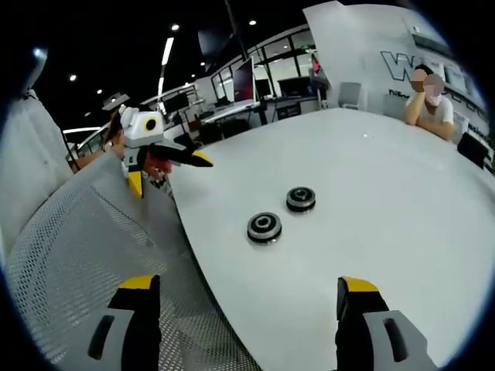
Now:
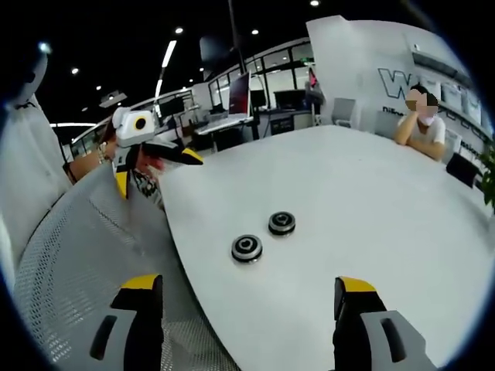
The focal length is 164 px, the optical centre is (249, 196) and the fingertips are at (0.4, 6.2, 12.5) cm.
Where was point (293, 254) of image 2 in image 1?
[316, 232]
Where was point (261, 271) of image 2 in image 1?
[280, 252]
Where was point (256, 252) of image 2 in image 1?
[275, 231]
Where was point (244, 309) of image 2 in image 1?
[264, 297]
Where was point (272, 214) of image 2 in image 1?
[290, 190]
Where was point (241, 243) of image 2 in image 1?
[258, 222]
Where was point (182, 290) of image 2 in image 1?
[195, 281]
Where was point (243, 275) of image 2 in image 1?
[260, 257]
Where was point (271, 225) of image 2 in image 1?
[290, 201]
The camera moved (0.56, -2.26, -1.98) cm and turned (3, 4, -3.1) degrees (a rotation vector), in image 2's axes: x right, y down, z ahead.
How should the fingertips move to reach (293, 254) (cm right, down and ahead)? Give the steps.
In image 1: (316, 232)
Lens distortion: too large to triangulate
Depth ≈ 21.5 cm
Right of the camera ≈ 6.2 cm
Down from the camera ≈ 8.2 cm
From the fingertips = (right, down, depth) - fingertips = (6.2, 8.2, 21.5) - (0.4, 6.2, 12.5) = (5.8, 2.0, 9.0) cm
Between the fingers? no
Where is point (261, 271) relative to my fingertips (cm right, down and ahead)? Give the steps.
In image 1: (280, 252)
Lens distortion: small
Corrected for the turn = (280, 252) rotated by (-3, -4, 3.1) degrees = (265, 262)
Parallax in y = 262 - 271 = -9 px, too small to triangulate
Depth ≈ 20.0 cm
Right of the camera ≈ 1.5 cm
Down from the camera ≈ 9.9 cm
From the fingertips = (right, down, depth) - fingertips = (1.5, 9.9, 20.0) - (0.4, 6.2, 12.5) = (1.1, 3.7, 7.5) cm
Between the fingers? no
